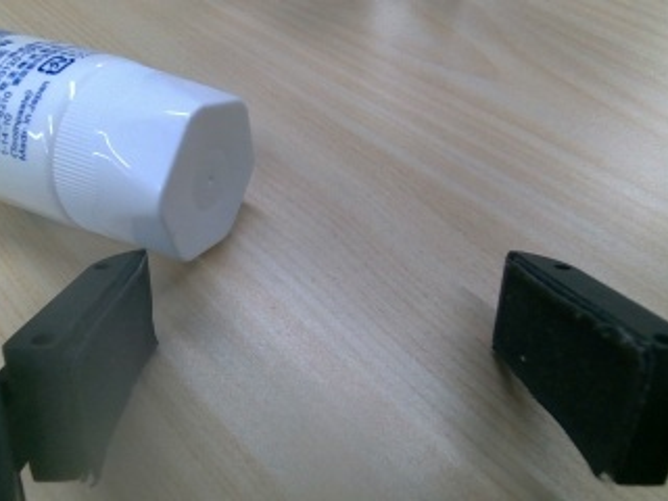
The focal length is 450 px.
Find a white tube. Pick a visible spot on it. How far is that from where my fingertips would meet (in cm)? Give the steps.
Where the fingertips would meet: pixel (318, 285), depth ≈ 11.2 cm
White tube: pixel (36, 120), depth ≈ 8.6 cm
Ahead = object depth − fingertip depth = 8.6 − 11.2 = -2.6 cm
Right of the fingertips ≈ -5.6 cm
Down from the fingertips ≈ -3.3 cm
Distance = √(ahead² + right² + down²) = √((-2.6)² + (-5.6)² + (-3.3)²) = 7.0 cm
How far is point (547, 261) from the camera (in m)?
0.083
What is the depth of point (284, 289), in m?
0.111
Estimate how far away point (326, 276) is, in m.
0.113
